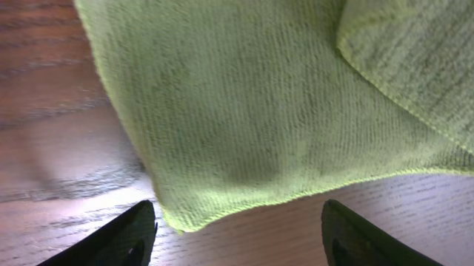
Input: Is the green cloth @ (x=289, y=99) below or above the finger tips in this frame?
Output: above
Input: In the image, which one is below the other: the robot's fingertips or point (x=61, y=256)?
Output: point (x=61, y=256)
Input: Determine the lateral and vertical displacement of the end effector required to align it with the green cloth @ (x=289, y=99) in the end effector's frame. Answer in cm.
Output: right: 2.1, up: 4.4
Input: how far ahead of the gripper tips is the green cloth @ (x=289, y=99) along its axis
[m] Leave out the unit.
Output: 0.019
